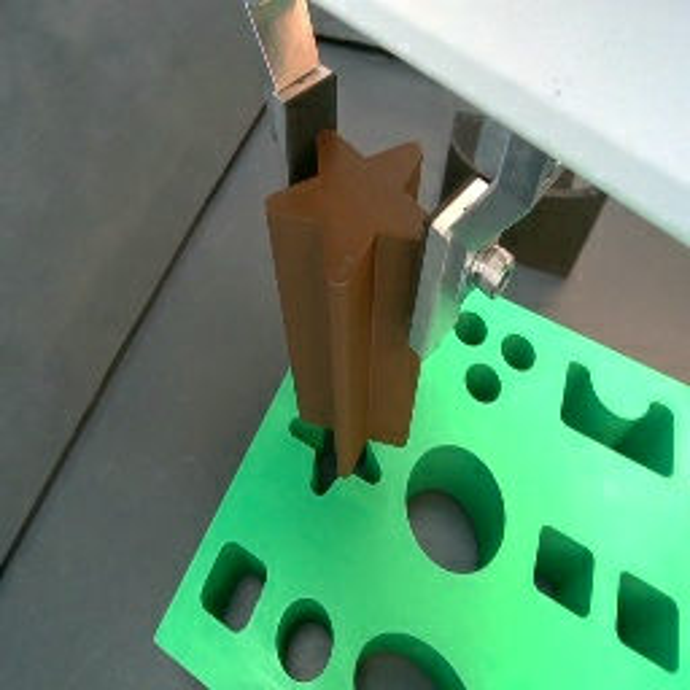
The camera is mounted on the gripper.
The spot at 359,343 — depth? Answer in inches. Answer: 5.5 inches
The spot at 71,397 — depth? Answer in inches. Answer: 11.4 inches
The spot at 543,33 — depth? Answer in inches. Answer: 2.7 inches
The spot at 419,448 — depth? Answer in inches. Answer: 9.4 inches
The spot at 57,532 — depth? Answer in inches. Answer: 10.4 inches
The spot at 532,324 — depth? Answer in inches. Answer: 10.9 inches
